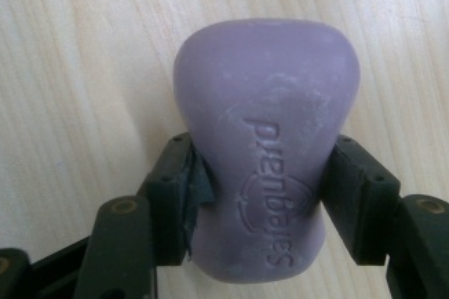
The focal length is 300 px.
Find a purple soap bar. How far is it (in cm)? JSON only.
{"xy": [266, 72], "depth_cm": 7.2}
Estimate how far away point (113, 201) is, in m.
0.068
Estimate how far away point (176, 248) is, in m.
0.072
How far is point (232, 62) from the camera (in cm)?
7.3
